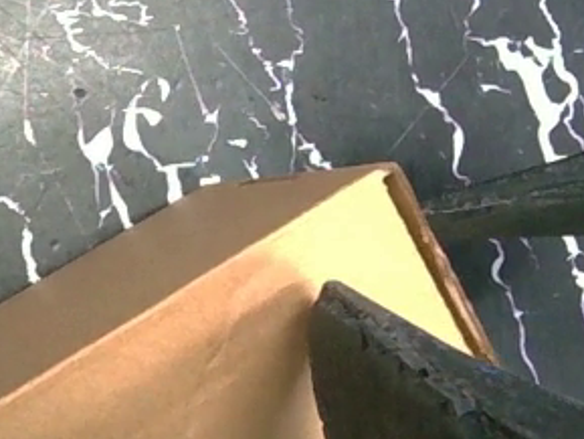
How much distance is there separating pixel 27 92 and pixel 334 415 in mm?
126

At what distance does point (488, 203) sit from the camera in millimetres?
210

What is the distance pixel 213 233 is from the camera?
0.174 metres

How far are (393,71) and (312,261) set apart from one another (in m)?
0.130

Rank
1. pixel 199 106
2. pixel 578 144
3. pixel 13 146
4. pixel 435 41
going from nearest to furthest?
pixel 13 146 < pixel 199 106 < pixel 435 41 < pixel 578 144

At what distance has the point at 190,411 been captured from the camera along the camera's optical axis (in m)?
0.144

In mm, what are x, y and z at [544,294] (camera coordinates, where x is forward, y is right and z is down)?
(304, 78, 23)

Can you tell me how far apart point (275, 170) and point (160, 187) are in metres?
0.035

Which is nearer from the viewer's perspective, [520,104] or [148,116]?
[148,116]

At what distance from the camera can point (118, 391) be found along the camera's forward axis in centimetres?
13.9

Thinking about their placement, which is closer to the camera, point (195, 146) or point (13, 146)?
point (13, 146)

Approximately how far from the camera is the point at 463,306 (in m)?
0.170

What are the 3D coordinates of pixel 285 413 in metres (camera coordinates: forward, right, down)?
(0.152, -0.002, 0.032)

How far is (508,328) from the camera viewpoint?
0.977 ft

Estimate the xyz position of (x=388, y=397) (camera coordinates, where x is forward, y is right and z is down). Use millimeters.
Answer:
(114, 11, 22)

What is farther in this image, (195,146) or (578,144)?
(578,144)

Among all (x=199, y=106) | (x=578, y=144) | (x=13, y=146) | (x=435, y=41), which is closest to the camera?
(x=13, y=146)

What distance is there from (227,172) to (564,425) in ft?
0.543

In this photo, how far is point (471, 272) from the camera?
0.949 feet

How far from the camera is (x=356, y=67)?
0.266 m

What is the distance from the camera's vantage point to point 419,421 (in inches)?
4.16

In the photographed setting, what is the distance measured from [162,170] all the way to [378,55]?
0.076 m

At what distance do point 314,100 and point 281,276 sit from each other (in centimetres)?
11.6
